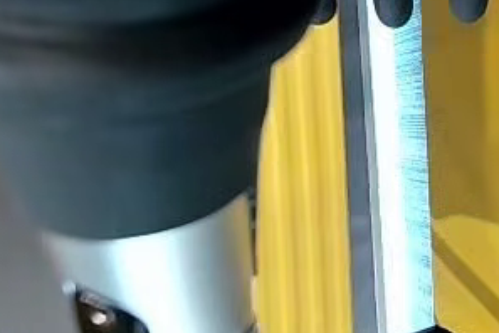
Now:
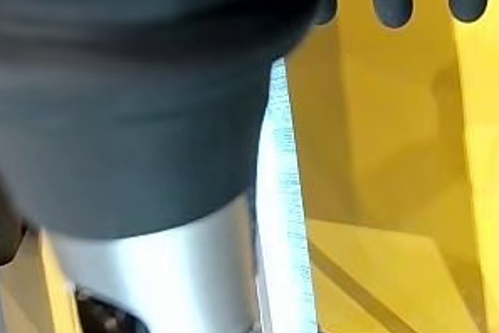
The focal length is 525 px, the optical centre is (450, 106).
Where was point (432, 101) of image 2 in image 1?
out of view
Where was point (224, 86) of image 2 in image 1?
on the gripper
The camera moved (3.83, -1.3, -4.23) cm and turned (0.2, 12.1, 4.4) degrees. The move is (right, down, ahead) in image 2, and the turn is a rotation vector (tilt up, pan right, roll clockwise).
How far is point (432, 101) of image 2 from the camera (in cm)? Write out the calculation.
Match in image 1: out of view, so can't triangulate
Estimated depth ≈ 51.0 cm
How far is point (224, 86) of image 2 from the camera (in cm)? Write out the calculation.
Match in image 1: it moves with the camera, so can't triangulate
Estimated depth ≈ 5.7 cm
